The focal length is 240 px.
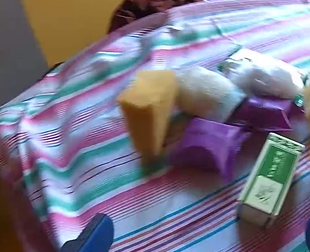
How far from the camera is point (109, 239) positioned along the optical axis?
113 mm

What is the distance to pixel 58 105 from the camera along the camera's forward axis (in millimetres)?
333

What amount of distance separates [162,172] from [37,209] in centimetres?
14.4

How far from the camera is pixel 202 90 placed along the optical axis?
8.92 inches

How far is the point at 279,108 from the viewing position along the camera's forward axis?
0.20 metres

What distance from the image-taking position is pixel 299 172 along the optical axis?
7.26 inches

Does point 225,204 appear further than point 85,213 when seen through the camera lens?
No

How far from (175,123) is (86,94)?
0.489 ft

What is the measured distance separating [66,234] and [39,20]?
0.78 m

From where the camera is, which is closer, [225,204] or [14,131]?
[225,204]

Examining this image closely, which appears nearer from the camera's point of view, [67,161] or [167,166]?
[167,166]

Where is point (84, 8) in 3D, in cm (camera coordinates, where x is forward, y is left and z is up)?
(74.8, 26.8, 40.9)

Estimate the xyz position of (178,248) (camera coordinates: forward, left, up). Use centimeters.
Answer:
(16.9, -1.5, -9.5)

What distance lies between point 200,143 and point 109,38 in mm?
322

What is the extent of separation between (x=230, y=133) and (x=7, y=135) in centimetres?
30.0

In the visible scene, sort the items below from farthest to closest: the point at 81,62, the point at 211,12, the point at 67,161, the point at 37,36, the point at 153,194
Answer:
1. the point at 37,36
2. the point at 81,62
3. the point at 211,12
4. the point at 67,161
5. the point at 153,194

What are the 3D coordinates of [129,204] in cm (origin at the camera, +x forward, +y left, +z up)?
(20.6, 2.5, -6.9)

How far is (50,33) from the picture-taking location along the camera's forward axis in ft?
2.49

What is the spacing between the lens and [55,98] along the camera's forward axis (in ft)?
1.11

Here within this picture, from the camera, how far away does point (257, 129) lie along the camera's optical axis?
0.20 meters

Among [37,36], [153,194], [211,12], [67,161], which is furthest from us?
[37,36]

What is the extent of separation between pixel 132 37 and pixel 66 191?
10.80 inches

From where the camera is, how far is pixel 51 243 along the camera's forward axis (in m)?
0.19
